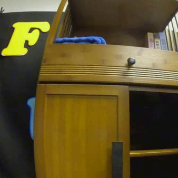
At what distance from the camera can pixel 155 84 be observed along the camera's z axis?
49.4 cm

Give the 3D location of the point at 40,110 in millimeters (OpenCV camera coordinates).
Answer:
(-145, 69, 486)

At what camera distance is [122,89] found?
500 millimetres

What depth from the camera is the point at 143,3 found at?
752 millimetres

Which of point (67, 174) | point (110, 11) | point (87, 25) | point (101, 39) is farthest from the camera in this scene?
point (87, 25)

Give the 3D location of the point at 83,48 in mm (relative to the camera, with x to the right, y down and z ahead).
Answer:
(-23, -153, 552)

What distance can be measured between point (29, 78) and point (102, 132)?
2.246 ft

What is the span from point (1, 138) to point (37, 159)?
570 millimetres

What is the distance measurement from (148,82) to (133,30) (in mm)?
620

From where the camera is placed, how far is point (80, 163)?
1.454 ft

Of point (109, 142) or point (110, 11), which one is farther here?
point (110, 11)

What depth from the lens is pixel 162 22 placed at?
0.856m

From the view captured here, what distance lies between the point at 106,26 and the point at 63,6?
0.380 meters

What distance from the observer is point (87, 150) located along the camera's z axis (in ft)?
1.488

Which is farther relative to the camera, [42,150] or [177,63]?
[177,63]

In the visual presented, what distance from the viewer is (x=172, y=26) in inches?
31.56

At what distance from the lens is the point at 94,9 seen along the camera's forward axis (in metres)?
0.849

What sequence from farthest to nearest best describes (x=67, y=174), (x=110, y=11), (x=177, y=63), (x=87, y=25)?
(x=87, y=25)
(x=110, y=11)
(x=177, y=63)
(x=67, y=174)

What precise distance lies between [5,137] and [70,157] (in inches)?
24.31

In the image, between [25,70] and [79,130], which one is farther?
[25,70]

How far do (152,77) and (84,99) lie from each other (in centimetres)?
22.4

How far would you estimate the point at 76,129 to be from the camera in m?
0.473

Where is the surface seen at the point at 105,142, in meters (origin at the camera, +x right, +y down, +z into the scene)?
(0.044, 0.171, 0.458)
